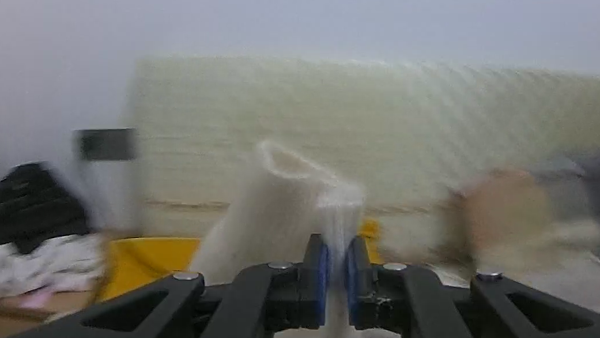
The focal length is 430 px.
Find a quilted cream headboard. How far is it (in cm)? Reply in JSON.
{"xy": [407, 130], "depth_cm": 108.7}
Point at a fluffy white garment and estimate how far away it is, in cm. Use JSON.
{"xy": [67, 262], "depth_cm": 80.8}
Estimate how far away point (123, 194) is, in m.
1.051
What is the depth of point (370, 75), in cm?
105.8
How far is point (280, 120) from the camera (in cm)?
103.4
